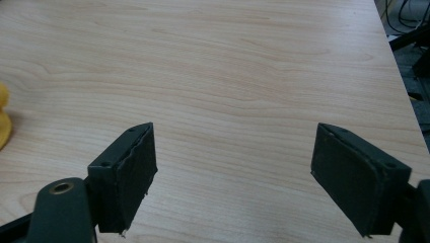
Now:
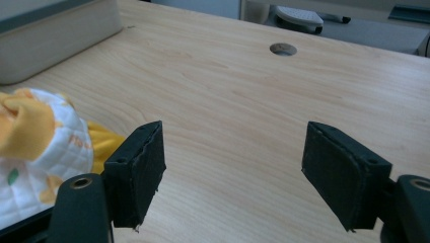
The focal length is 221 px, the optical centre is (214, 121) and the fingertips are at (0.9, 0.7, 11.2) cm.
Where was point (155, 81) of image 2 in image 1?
[61, 34]
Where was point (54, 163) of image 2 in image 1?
out of view
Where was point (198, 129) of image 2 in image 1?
[110, 70]
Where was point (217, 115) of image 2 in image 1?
[133, 54]
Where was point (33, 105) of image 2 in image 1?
out of view
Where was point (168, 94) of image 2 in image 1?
[77, 44]
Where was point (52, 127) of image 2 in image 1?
out of view
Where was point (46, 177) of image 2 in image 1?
out of view
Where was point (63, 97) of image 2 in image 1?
out of view
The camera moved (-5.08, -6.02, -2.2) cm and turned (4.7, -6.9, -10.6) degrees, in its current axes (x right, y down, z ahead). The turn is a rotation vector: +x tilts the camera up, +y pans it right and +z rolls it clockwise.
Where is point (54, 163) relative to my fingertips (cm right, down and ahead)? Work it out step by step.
In image 1: out of view, so can't triangulate
Depth by eye: about 16.8 cm
Right of the camera: about -12.3 cm
Down from the camera: about 3.3 cm
From the fingertips = (right, down, depth) - fingertips = (-12.3, 3.3, 16.8) - (0.9, 0.7, 11.2) = (-13.2, 2.6, 5.6) cm
Between the fingers? no
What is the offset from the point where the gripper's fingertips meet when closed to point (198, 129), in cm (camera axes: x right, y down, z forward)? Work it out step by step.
In image 1: (110, 70)
Lens distortion: small
Corrected for the turn = (110, 70) rotated by (-4.7, 6.9, 10.6) degrees = (151, 76)
Parallax in y = 76 - 129 = -53 px
Pixels from centre = 76 - 121 = -45 px
Depth = (focal length * move down - pixels from centre * move ahead) / parallax = (221 * (-6.02) - (-45) * (-2.2)) / (-53) = (-1330.42 - 99) / (-53) = -1429.42 / (-53) = 27.0 cm
Right of the camera = (x - centre x) * depth / focal length = (198 - 214) * 27.0 / 221 = -2.0 cm
Down from the camera = (y - centre y) * depth / focal length = (129 - 121) * 27.0 / 221 = 1.0 cm
From the fingertips = (right, down, depth) - fingertips = (-2.0, 1.0, 27.0) - (0.9, 0.7, 11.2) = (-2.9, 0.3, 15.8) cm
Between the fingers? no
